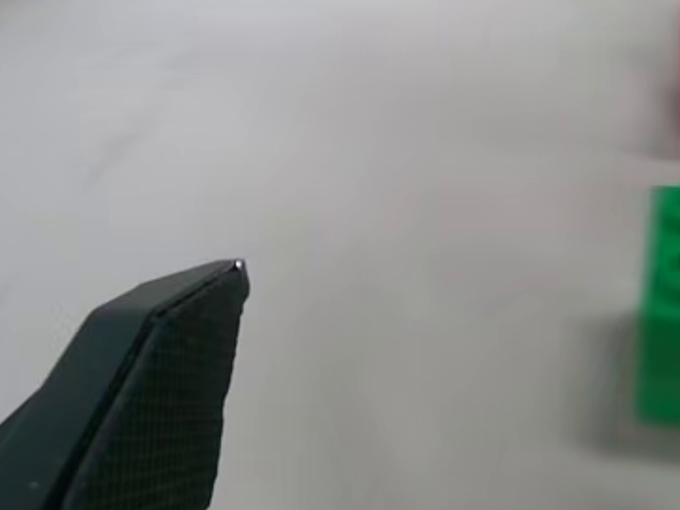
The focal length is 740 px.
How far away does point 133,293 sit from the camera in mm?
89

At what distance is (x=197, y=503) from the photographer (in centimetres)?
8.3

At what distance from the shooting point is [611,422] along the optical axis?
5.94 inches

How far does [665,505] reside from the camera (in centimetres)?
13.2

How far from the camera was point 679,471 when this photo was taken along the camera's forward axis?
13.7cm

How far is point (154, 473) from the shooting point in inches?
2.85

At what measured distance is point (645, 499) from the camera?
135 mm

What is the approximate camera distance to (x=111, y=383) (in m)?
0.069

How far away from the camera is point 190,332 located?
8.4cm

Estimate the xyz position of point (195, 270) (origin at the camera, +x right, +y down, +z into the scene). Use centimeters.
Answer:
(-1.8, 0.2, 9.9)

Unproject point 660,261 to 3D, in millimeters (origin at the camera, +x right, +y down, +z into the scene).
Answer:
(60, 1, 132)
